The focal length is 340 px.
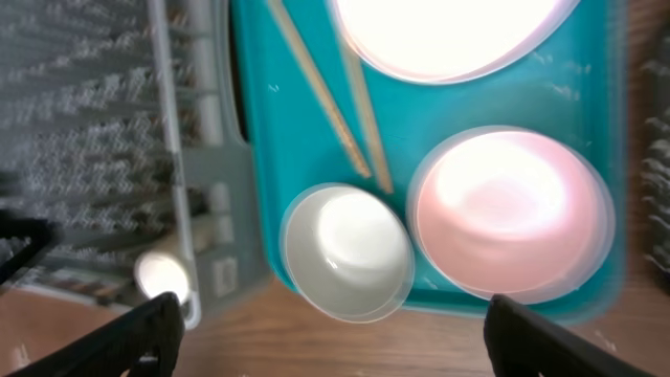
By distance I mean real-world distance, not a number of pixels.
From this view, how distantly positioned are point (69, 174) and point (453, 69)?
556 mm

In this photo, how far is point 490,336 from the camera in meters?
0.091

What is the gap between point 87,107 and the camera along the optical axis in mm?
471

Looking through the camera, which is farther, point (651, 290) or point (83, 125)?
point (83, 125)

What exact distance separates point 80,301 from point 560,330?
49.0cm

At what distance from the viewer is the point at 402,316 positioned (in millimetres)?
332

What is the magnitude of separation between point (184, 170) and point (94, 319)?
47.2 cm

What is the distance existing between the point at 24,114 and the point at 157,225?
1.070 feet

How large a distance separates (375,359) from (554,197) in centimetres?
23.3

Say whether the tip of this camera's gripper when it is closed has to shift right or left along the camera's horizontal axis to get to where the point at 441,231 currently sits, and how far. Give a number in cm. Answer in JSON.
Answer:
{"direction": "right", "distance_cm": 8.6}

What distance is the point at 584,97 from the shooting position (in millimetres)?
241

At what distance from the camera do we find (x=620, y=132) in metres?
0.236

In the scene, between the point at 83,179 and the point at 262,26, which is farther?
the point at 83,179

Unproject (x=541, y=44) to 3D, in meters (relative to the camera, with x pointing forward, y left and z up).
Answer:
(0.246, -0.153, 0.104)

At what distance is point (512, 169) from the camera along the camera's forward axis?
26.4 centimetres

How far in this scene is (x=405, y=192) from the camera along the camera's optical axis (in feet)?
1.010

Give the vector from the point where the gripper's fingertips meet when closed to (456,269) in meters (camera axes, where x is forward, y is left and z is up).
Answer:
(0.165, -0.096, -0.028)

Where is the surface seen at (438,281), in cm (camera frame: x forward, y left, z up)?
(30.6, -9.6, -8.5)

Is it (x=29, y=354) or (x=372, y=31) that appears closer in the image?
(x=372, y=31)

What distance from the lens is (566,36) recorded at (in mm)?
240

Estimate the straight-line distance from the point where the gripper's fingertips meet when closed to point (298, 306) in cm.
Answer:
31.2

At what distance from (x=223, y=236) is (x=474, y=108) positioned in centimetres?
25.4

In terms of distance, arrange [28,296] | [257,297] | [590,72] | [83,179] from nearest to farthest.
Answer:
1. [590,72]
2. [257,297]
3. [83,179]
4. [28,296]

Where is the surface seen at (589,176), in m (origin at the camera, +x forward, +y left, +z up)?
(0.238, -0.183, 0.008)

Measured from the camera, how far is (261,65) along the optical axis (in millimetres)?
354

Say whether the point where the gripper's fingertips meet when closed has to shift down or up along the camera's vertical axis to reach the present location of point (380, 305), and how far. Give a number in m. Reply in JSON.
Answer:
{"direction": "down", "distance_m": 0.066}

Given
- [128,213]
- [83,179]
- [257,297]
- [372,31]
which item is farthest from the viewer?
[83,179]
